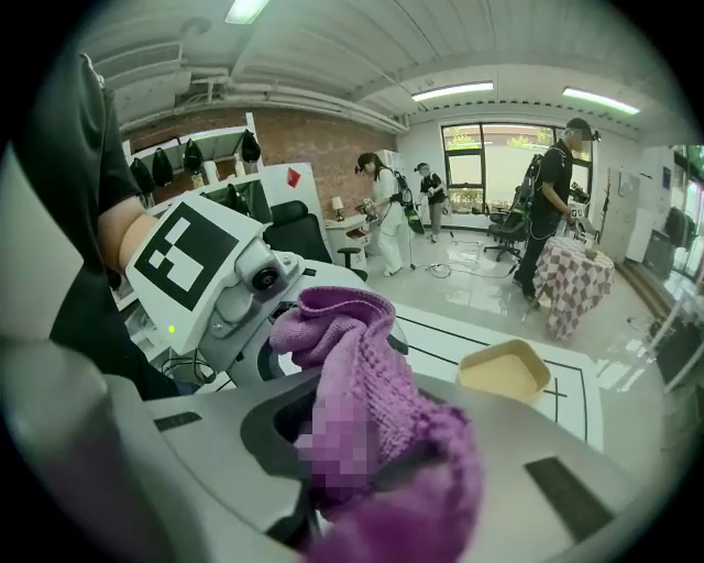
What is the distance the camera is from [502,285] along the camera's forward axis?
70.86 inches

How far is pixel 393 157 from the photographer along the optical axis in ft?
10.722

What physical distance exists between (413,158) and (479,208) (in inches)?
87.58

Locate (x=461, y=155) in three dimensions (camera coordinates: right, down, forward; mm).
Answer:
(2800, -3297, 3198)

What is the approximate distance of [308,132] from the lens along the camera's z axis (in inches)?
81.85

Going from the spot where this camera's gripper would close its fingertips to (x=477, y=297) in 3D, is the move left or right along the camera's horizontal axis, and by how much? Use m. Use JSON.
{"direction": "right", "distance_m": 1.532}

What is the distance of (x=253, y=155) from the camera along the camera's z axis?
1098 mm

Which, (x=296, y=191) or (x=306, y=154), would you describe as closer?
(x=296, y=191)

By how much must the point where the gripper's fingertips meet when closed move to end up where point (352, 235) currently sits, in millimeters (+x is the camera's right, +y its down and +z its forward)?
(14, -779, 2349)

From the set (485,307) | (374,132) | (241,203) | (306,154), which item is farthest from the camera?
(374,132)

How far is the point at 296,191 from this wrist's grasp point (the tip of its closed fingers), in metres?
1.908

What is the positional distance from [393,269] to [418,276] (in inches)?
15.40

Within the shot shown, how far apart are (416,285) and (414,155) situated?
390.8 cm

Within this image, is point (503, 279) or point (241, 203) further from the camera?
point (503, 279)

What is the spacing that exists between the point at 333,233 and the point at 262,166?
140.4cm

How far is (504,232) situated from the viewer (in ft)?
6.923

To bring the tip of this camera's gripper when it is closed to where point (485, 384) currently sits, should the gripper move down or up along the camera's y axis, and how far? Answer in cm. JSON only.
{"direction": "down", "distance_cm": 14.2}

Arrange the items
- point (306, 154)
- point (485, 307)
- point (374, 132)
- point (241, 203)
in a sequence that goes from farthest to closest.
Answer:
point (374, 132)
point (306, 154)
point (485, 307)
point (241, 203)

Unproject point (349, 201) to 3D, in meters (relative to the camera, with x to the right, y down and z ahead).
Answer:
(-0.054, -1.605, 3.061)

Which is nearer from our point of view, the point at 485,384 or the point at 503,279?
the point at 485,384

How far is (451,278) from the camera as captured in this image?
7.142 ft

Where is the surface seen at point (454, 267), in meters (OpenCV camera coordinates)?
(1.625, -0.260, 2.399)

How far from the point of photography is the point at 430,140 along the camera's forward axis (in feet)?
10.863

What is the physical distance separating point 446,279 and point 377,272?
1.055m

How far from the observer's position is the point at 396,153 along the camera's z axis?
3337mm

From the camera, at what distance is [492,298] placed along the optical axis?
1.665m

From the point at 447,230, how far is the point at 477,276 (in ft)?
8.122
